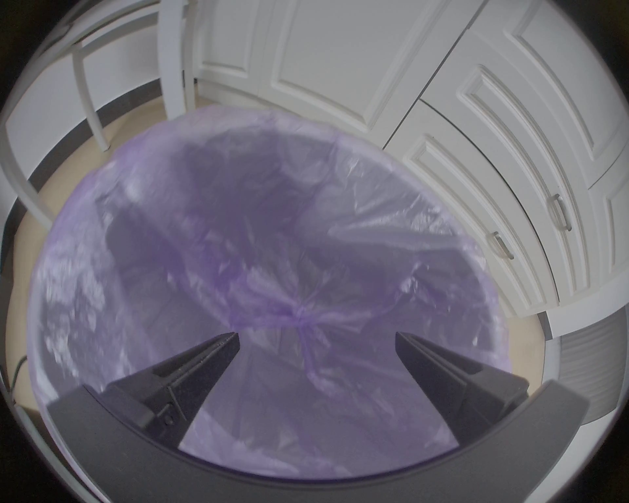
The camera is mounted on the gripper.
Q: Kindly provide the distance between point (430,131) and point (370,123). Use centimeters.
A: 13.4 cm
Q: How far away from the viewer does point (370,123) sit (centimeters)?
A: 31.7 cm
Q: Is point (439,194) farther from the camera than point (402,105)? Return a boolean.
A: true
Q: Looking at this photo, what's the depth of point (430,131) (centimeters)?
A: 25.5 cm
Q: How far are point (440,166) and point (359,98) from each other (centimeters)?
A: 23.0 cm
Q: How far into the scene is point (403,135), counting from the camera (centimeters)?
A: 29.6 cm
